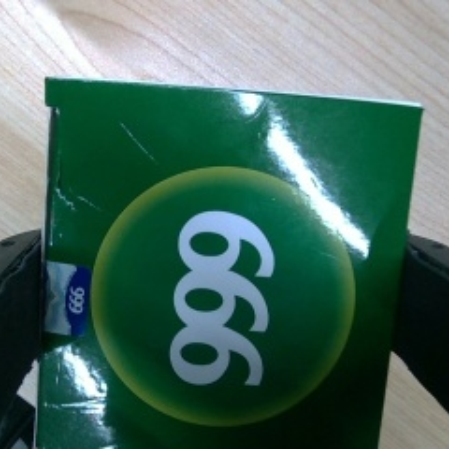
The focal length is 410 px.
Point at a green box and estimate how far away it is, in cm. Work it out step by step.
Location: (229, 193)
Edges: (47, 262), (399, 273)
Apparent size = sqrt((399 - 47)^2 + (273 - 262)^2) = 352 px
Real size: about 7.3 cm
Depth = focal length * real size / apparent size = 410 * 7.3 / 352 = 8.5 cm
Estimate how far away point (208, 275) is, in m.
0.083
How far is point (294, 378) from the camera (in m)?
0.085
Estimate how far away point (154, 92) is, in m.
0.079
